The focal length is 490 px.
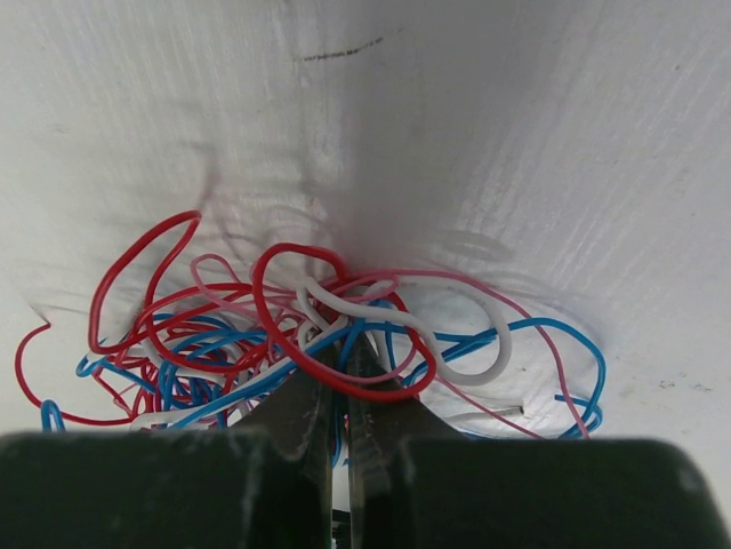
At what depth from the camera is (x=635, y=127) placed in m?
0.083

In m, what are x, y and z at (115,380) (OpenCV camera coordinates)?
(-0.111, 0.047, 0.211)

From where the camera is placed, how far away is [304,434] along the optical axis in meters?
0.072

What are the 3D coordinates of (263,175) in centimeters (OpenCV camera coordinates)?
(-2.2, -2.1, 10.4)

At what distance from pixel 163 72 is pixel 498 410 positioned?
0.151 m

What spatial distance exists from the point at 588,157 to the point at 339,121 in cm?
4.5

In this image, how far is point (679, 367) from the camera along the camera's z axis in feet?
0.454

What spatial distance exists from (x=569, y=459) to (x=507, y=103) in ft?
0.217

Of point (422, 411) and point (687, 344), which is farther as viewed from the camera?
point (687, 344)

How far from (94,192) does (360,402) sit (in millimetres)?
83

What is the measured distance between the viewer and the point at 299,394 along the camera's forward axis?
9.2 centimetres

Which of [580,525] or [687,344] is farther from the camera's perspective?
[687,344]

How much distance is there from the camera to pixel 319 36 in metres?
0.078

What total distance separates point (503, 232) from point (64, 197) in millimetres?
107

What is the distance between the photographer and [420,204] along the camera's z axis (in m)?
0.104

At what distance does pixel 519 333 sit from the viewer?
0.137m

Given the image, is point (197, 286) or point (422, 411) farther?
point (197, 286)

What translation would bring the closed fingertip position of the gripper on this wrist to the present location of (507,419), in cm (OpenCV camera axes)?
(6.1, 3.6, 3.4)

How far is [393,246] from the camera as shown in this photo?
4.58 inches

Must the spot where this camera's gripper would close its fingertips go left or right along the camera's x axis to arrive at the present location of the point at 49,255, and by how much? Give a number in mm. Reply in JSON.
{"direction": "left", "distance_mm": 87}

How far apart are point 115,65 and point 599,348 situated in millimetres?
134

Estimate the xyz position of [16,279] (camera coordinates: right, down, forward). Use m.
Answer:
(-0.117, 0.002, 0.158)

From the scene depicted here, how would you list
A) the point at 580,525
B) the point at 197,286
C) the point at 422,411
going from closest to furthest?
the point at 580,525, the point at 422,411, the point at 197,286

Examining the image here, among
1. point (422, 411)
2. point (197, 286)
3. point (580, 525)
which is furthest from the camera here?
point (197, 286)

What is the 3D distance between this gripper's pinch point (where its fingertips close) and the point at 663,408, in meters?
0.106

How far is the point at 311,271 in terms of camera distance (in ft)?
0.420

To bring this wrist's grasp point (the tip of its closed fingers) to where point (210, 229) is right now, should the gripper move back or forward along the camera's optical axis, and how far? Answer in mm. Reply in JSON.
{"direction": "back", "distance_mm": 28}
